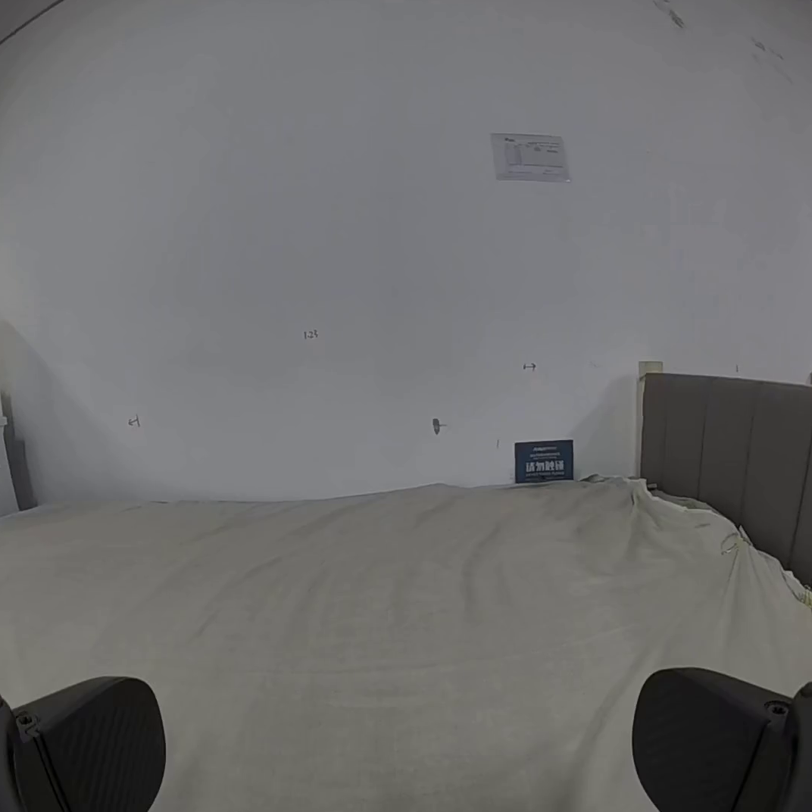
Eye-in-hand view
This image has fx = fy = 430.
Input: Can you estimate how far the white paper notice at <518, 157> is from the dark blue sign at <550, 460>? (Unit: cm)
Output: 91
